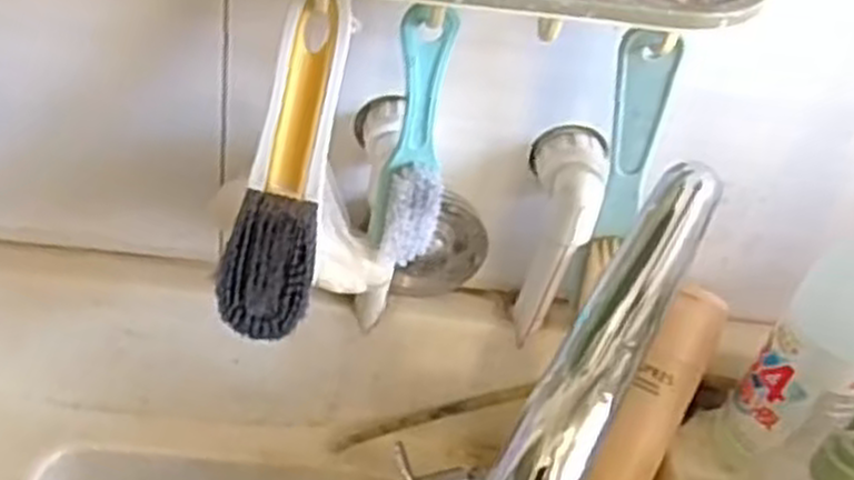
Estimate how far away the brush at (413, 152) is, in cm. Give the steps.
Edge pixels: (436, 7), (395, 267)
True span across the view ≈ 13.8 cm
Apparent span = √((436 − 395)² + (267 − 7)²) = 263 px
Focal length ≈ 880 px
Distance = focal length × true span / apparent span = 880 × 13.8 / 263 = 46.2 cm
